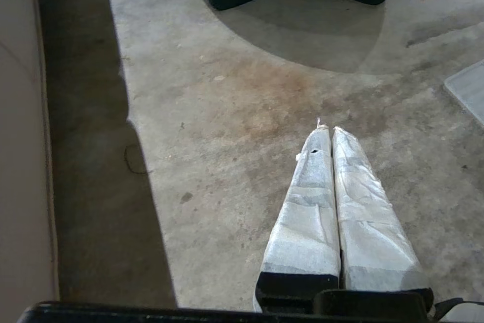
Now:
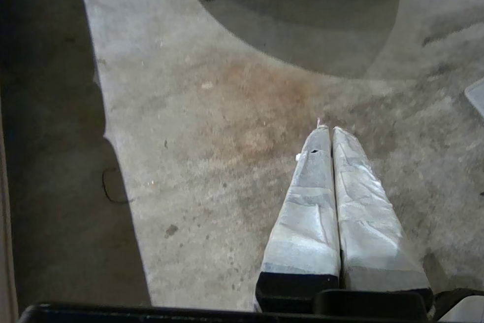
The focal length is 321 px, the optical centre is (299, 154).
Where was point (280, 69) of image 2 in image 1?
[283, 65]
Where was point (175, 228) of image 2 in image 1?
[190, 195]
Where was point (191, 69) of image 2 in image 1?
[205, 65]
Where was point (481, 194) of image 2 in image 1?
[463, 166]
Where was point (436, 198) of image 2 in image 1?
[423, 170]
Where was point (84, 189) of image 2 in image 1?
[109, 162]
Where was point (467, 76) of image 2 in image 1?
[446, 71]
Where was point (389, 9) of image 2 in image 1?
[376, 19]
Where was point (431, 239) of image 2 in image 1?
[420, 204]
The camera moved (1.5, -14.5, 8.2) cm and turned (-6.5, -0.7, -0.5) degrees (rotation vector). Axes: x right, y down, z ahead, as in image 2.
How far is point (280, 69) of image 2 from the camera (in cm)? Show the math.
Same point in image 1: (283, 65)
Lens distortion: small
Without the rotation = (283, 65) rotated by (6.5, 0.7, 0.5) degrees = (287, 24)
Disparity in y = 24 - 69 = -45 px
Pixels from centre = 24 - 154 = -130 px
Depth = (focal length * move down - pixels from centre * move ahead) / disparity = (321 * (-14.5) - (-130) * 8.2) / (-45) = (-4654.5 - (-1066)) / (-45) = -3588.5 / (-45) = 79.7 cm
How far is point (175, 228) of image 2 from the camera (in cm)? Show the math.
Same point in image 1: (190, 195)
Lens distortion: small
Without the rotation = (190, 195) rotated by (6.5, 0.7, 0.5) degrees = (195, 157)
Disparity in y = 157 - 228 = -71 px
Pixels from centre = 157 - 154 = 3 px
Depth = (focal length * move down - pixels from centre * move ahead) / disparity = (321 * (-14.5) - 3 * 8.2) / (-71) = (-4654.5 - 24.6) / (-71) = -4679.1 / (-71) = 65.9 cm
